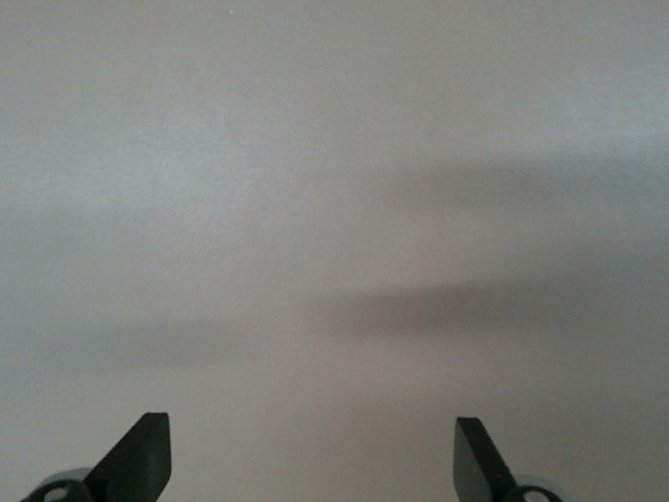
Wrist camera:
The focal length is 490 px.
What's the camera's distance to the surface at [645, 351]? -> 328mm
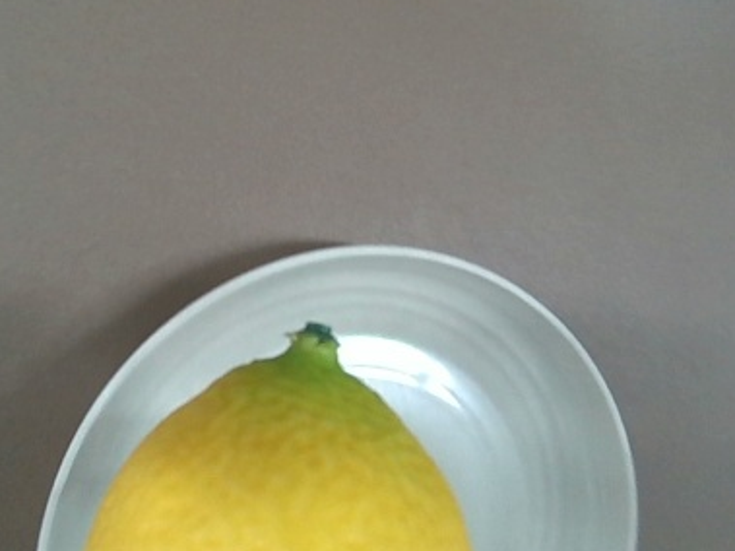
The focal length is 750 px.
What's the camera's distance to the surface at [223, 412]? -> 110mm
